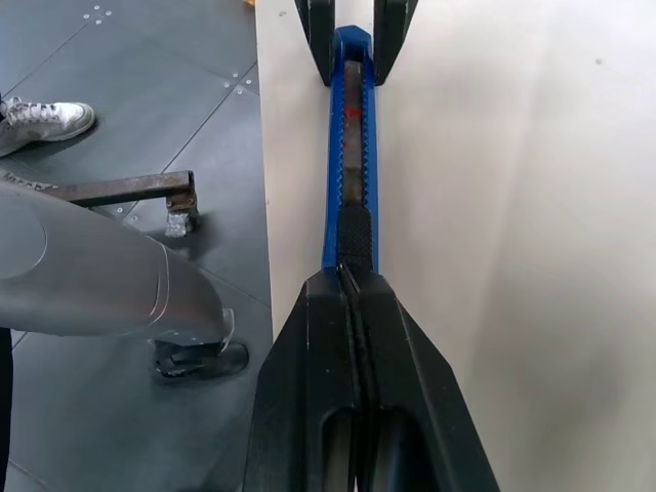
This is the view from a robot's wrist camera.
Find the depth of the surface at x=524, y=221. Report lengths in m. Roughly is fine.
Approximately 0.13 metres.
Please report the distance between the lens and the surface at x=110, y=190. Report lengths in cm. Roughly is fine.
Approximately 78 centimetres.
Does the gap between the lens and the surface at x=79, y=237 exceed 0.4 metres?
No.
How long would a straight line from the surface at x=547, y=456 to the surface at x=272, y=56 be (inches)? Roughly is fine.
Approximately 6 inches.
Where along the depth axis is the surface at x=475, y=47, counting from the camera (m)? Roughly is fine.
Approximately 0.15 metres.
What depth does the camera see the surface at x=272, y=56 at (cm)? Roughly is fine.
Approximately 15 centimetres.
